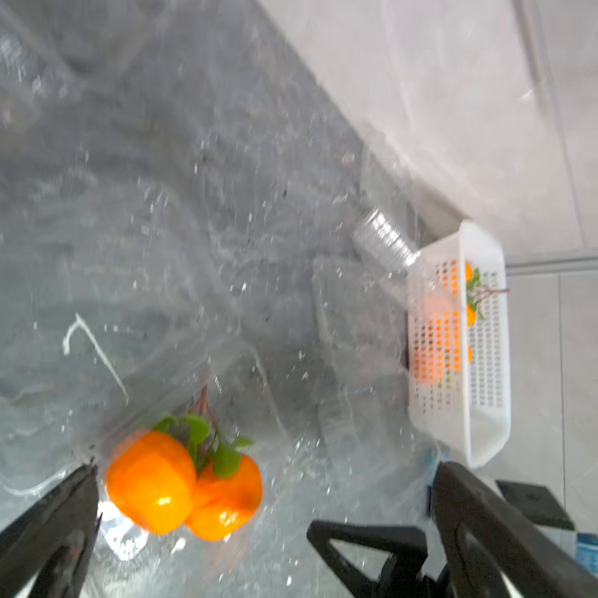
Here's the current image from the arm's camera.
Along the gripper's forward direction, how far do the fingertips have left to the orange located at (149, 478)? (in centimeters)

7.3 centimeters

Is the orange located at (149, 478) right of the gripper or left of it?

left

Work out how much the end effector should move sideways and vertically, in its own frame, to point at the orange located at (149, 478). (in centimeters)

left: 7.1 centimeters, then down: 9.5 centimeters

